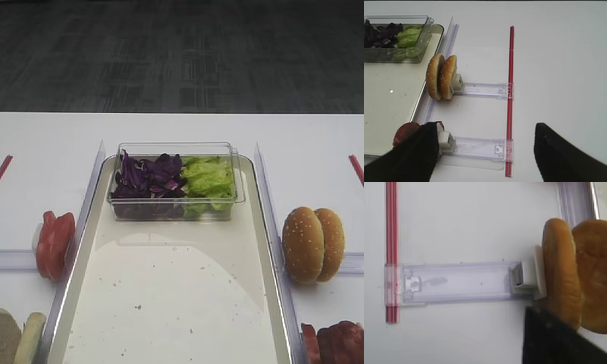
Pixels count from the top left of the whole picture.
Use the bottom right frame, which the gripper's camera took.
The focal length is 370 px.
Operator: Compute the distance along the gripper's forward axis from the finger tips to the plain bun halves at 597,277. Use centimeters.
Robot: Approximately 15.1 centimeters
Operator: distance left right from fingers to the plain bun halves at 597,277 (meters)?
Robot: Right 0.124 meters
